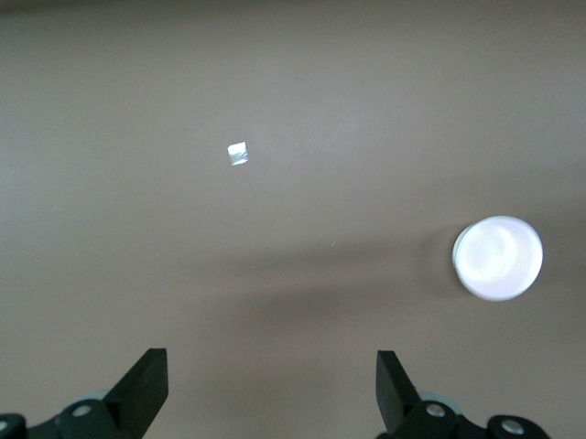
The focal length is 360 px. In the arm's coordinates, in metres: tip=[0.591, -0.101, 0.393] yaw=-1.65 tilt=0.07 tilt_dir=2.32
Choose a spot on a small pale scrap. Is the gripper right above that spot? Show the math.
Small pale scrap: at (236, 151)
Spot straight below the gripper: (301, 227)
Gap right in the picture ≈ -0.100 m
Gap up in the picture ≈ 0.121 m
Picture right, in the arm's axes = (cos(yaw), sin(yaw)) = (cos(-1.65), sin(-1.65)) = (-0.079, -0.997)
Picture up, in the arm's axes = (-sin(yaw), cos(yaw)) = (0.997, -0.079)
Move = gap right · picture right + gap up · picture up = -0.100 · (-0.079, -0.997) + 0.121 · (0.997, -0.079) = (0.129, 0.090) m
Target = tip + move = (0.591, -0.101) + (0.129, 0.090) = (0.720, -0.011) m
Length of the move = √(0.129² + 0.090²) = 0.157 m
Lined up (within 0.02 m)? 0.157 ≥ 0.02, so no
